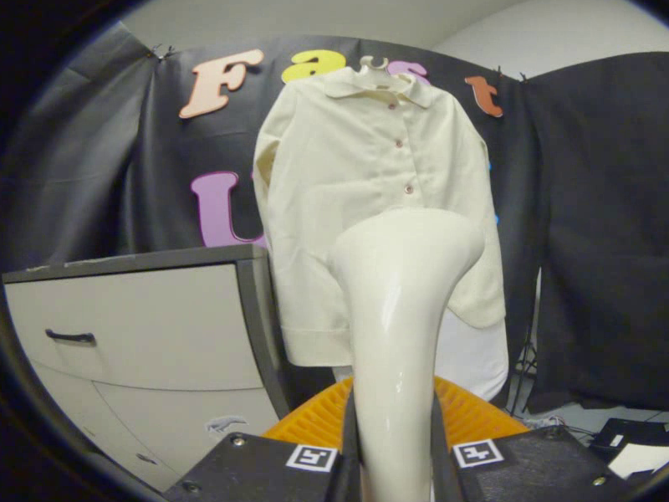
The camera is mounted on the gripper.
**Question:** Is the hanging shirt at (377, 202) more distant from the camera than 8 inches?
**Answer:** Yes.

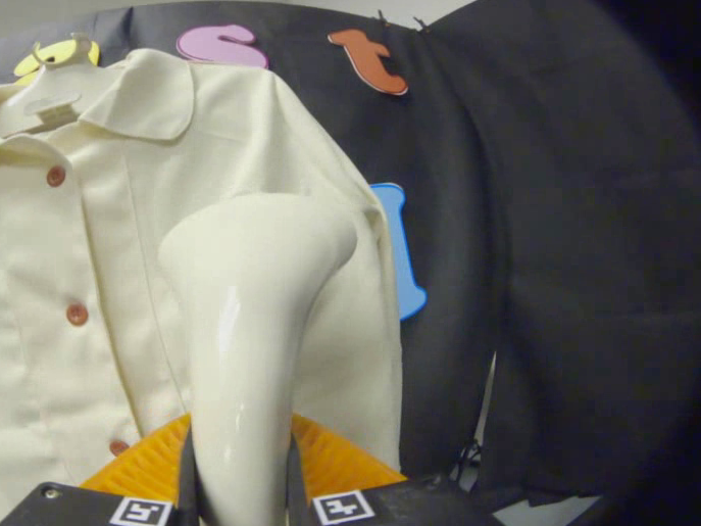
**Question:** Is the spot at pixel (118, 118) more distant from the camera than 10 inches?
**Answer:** No.

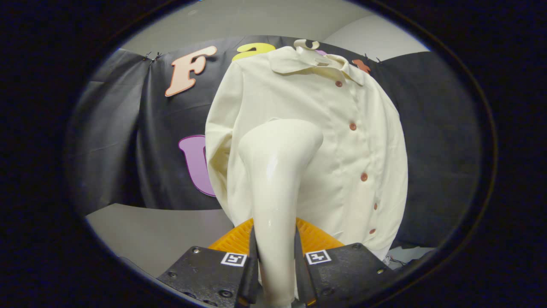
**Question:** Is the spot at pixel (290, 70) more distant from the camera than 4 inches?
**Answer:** Yes.

